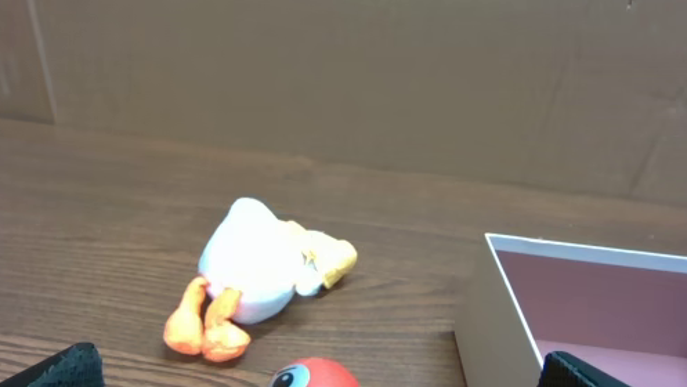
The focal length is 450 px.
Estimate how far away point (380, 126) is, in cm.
57.8
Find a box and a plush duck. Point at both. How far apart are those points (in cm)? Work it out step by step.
Box: pixel (655, 315), depth ≈ 31.0 cm
Plush duck: pixel (268, 260), depth ≈ 31.8 cm
Offset across the image ≈ 27.4 cm
Depth offset = 31.8 - 31.0 = 0.8 cm
Total distance = sqrt(offset across the image^2 + depth offset^2) = sqrt(27.4^2 + 0.8^2) = 27.4 cm
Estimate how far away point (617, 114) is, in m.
0.549
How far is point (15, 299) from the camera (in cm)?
33.5
